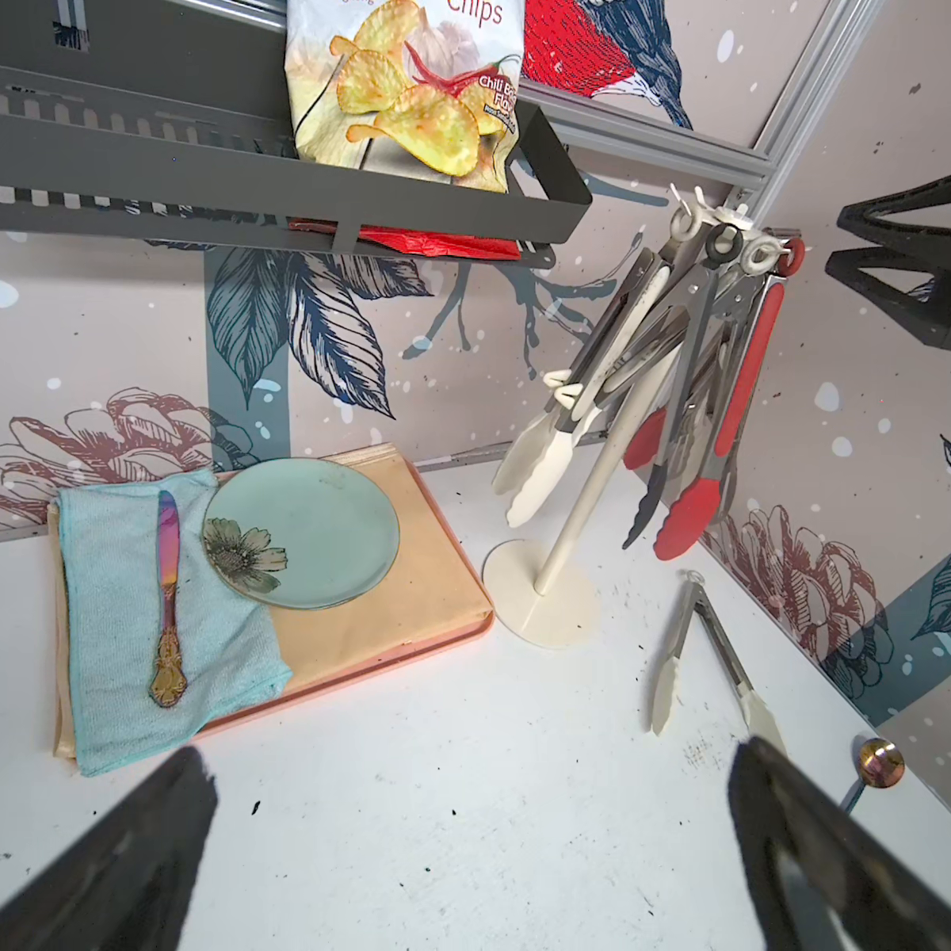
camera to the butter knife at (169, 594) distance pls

~48.2 centimeters

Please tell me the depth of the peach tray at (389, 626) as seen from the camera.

~52.2 centimeters

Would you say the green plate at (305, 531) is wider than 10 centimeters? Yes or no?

Yes

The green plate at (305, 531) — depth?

~57.4 centimeters

